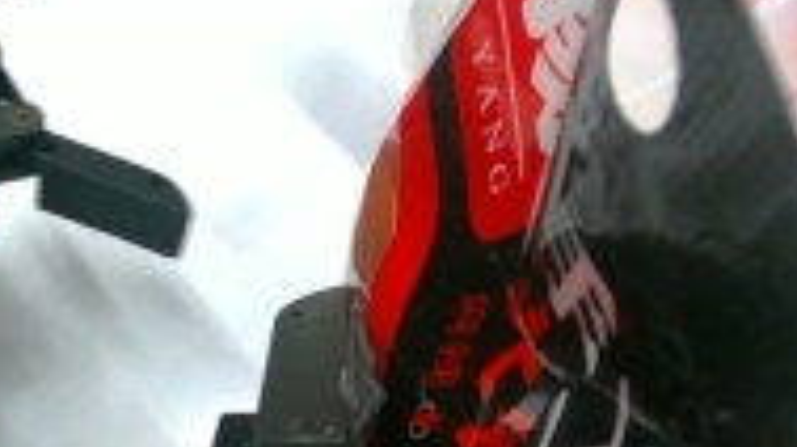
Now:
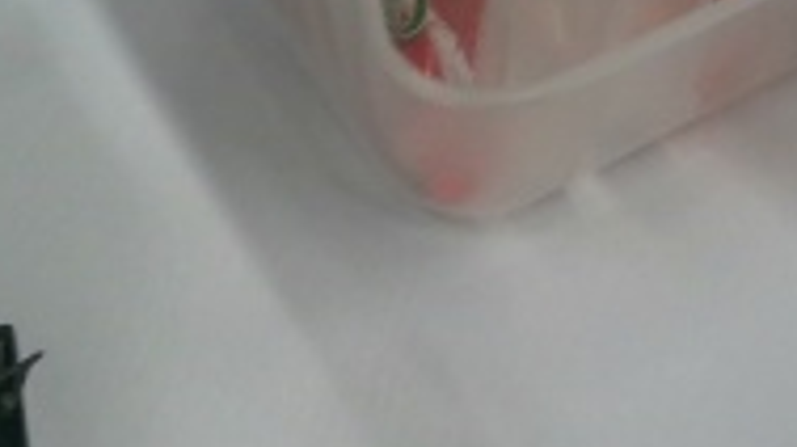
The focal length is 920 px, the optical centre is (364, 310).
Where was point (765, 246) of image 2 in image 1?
out of view
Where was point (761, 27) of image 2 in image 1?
out of view
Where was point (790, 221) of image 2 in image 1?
out of view
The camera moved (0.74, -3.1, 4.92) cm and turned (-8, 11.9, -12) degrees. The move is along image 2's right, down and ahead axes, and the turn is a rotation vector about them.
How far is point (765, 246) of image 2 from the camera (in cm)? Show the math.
Match in image 1: out of view, so can't triangulate
Estimated depth: about 18.8 cm
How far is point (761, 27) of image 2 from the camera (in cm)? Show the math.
Match in image 1: out of view, so can't triangulate
Estimated depth: about 16.5 cm
